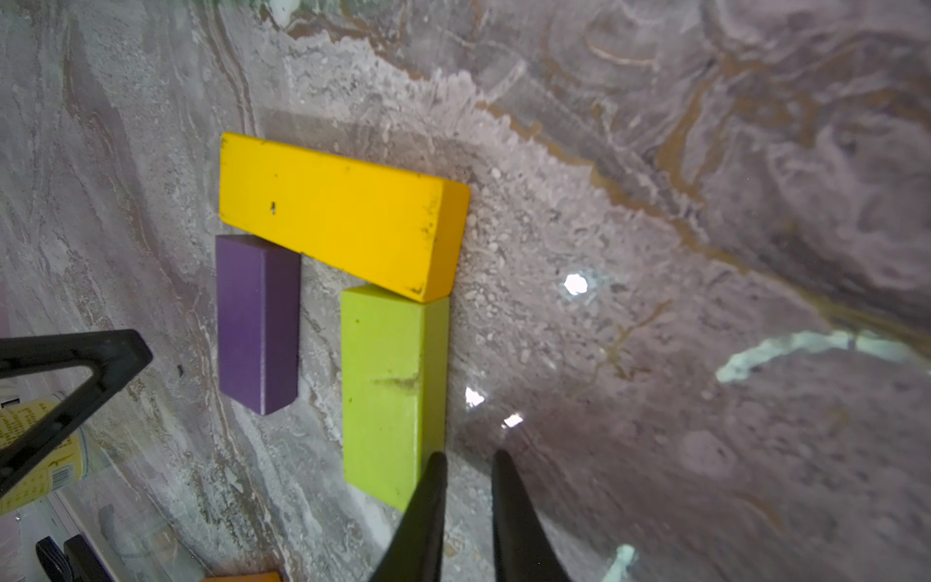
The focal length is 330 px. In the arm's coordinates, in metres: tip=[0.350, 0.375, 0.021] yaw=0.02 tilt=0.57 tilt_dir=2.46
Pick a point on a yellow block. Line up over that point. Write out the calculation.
Yellow block: pixel (376, 219)
Where the gripper would land: (477, 459)
Gap right in the picture ≈ -0.022 m
Gap up in the picture ≈ 0.067 m
Picture right, in the arm's axes = (cos(yaw), sin(yaw)) = (cos(0.02), sin(0.02)) = (1.000, 0.020)
Picture up, in the arm's axes = (-sin(yaw), cos(yaw)) = (-0.020, 1.000)
Move = gap right × picture right + gap up × picture up = -0.022 × (1.000, 0.020) + 0.067 × (-0.020, 1.000) = (-0.023, 0.067) m
Target = tip + move = (0.350, 0.375) + (-0.023, 0.067) = (0.327, 0.442) m
Distance to move = √((-0.023)² + 0.067²) = 0.071 m
Lined up to begin with (within 0.02 m)? 0.071 ≥ 0.02, so no
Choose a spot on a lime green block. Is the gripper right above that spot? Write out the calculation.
Lime green block: pixel (395, 330)
Where the gripper would land: (477, 459)
Gap right in the picture ≈ -0.017 m
Gap up in the picture ≈ 0.039 m
Picture right, in the arm's axes = (cos(yaw), sin(yaw)) = (cos(0.02), sin(0.02)) = (1.000, 0.020)
Picture up, in the arm's axes = (-sin(yaw), cos(yaw)) = (-0.020, 1.000)
Move = gap right × picture right + gap up × picture up = -0.017 × (1.000, 0.020) + 0.039 × (-0.020, 1.000) = (-0.018, 0.039) m
Target = tip + move = (0.350, 0.375) + (-0.018, 0.039) = (0.332, 0.414) m
Distance to move = √((-0.018)² + 0.039²) = 0.043 m
Lined up (within 0.02 m)? 0.043 ≥ 0.02, so no
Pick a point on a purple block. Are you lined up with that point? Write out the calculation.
Purple block: pixel (257, 267)
Where the gripper would land: (477, 459)
Gap right in the picture ≈ -0.076 m
Gap up in the picture ≈ 0.055 m
Picture right, in the arm's axes = (cos(yaw), sin(yaw)) = (cos(0.02), sin(0.02)) = (1.000, 0.020)
Picture up, in the arm's axes = (-sin(yaw), cos(yaw)) = (-0.020, 1.000)
Move = gap right × picture right + gap up × picture up = -0.076 × (1.000, 0.020) + 0.055 × (-0.020, 1.000) = (-0.077, 0.053) m
Target = tip + move = (0.350, 0.375) + (-0.077, 0.053) = (0.273, 0.428) m
Distance to move = √((-0.077)² + 0.053²) = 0.093 m
Lined up (within 0.02 m)? 0.093 ≥ 0.02, so no
